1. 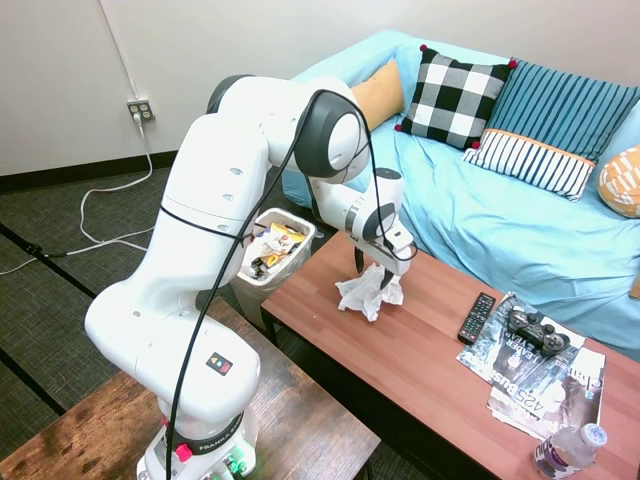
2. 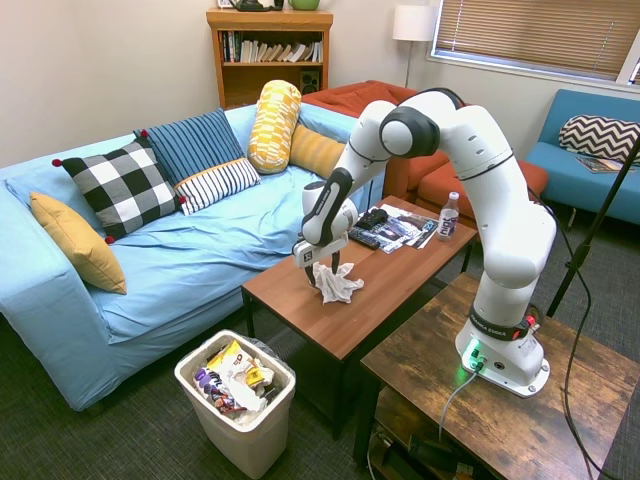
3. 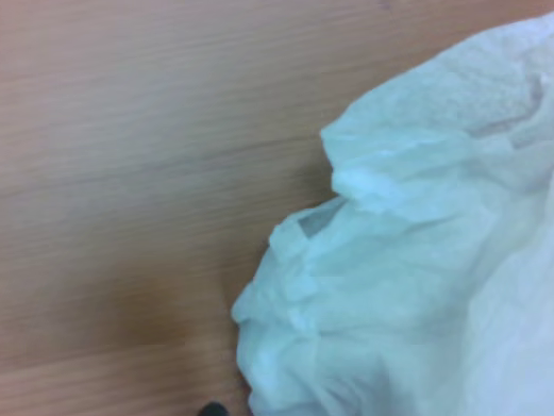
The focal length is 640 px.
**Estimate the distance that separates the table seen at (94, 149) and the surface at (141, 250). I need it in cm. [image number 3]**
2.6 cm

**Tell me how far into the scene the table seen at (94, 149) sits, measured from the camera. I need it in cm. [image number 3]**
14.9 cm

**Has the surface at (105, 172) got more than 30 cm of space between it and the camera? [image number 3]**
no

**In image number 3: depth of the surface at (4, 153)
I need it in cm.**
14.8 cm

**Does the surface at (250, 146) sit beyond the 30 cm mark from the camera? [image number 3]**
no

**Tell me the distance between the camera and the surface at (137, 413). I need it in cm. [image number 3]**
14.9 cm

